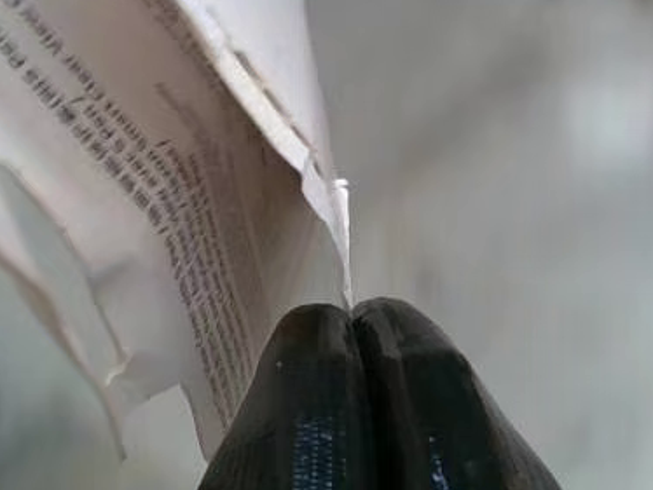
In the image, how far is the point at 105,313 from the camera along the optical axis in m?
0.124

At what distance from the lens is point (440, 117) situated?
86.6 cm

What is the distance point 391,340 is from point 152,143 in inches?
2.53

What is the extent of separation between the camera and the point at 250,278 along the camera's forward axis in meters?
0.135

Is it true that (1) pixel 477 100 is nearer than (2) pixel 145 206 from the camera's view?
No

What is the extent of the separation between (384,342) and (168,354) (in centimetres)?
6.1

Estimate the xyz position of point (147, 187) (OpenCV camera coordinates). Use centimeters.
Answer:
(-3.2, -1.0, 12.4)

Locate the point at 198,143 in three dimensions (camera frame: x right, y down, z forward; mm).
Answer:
(-23, -18, 125)

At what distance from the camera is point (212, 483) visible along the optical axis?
0.064m

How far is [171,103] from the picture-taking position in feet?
0.397

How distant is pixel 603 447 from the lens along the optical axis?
2.097ft

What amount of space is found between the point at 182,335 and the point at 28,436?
77.1 cm

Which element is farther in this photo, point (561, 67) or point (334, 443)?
point (561, 67)

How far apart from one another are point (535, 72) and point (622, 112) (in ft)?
0.369

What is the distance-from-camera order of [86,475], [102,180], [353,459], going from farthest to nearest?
[86,475] → [102,180] → [353,459]

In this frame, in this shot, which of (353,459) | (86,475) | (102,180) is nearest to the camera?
(353,459)

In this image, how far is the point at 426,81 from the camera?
0.888 meters

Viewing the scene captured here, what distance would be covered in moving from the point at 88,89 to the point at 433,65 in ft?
2.693

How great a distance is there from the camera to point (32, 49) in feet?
0.369

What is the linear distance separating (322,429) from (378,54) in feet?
2.904

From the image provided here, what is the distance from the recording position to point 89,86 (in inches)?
4.62

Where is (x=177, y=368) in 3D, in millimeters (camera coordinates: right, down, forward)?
(-28, 23, 130)

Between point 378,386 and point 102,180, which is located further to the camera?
point 102,180
